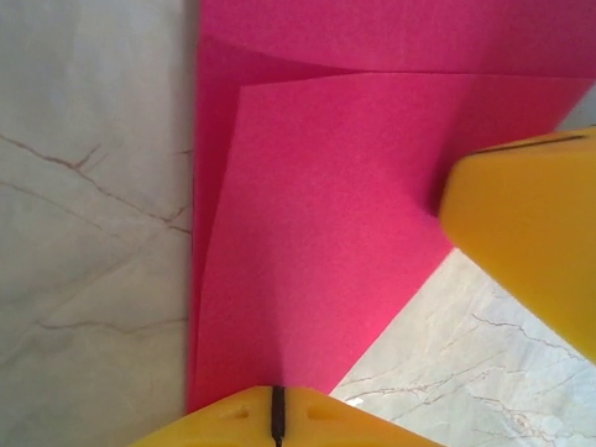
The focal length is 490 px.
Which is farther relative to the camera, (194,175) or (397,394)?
(397,394)

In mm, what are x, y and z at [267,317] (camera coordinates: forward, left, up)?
(83, 5, -16)

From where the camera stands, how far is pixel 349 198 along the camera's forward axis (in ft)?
0.274

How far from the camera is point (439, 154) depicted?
93mm

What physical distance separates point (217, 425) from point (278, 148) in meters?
0.043

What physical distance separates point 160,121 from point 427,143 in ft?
0.164

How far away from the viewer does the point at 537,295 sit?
7.8 cm

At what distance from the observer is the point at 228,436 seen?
0.070 meters

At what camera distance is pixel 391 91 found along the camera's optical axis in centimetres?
8.1

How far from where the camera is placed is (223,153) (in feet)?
0.221

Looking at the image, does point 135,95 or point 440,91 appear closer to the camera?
point 135,95

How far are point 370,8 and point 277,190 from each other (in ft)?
0.100

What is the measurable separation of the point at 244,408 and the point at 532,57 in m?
0.087

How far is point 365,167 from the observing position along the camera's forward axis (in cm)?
8.3

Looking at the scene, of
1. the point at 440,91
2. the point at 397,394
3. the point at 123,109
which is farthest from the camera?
the point at 397,394

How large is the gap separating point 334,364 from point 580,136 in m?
0.064

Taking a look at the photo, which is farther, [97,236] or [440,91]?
[440,91]

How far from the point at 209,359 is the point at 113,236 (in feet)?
0.092

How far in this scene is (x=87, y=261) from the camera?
63 mm

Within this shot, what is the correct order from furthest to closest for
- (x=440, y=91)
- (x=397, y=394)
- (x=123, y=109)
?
(x=397, y=394) > (x=440, y=91) > (x=123, y=109)

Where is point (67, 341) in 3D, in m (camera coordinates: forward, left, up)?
(0.065, 0.032, -0.016)

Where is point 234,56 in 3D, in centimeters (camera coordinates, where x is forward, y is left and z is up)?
(6.4, 0.8, 2.2)

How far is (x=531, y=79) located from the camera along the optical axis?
10.2 centimetres
